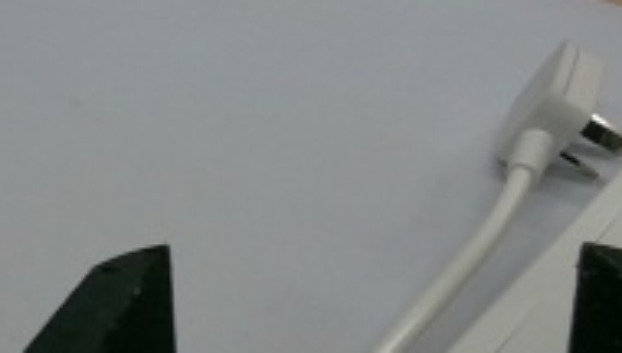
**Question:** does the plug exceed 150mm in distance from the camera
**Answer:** yes

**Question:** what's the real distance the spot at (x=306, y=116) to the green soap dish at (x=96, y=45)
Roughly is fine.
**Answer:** I can't spot any green soap dish.

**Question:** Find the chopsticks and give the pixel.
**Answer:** This photo doesn't show any chopsticks.

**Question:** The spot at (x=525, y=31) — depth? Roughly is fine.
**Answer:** 312mm

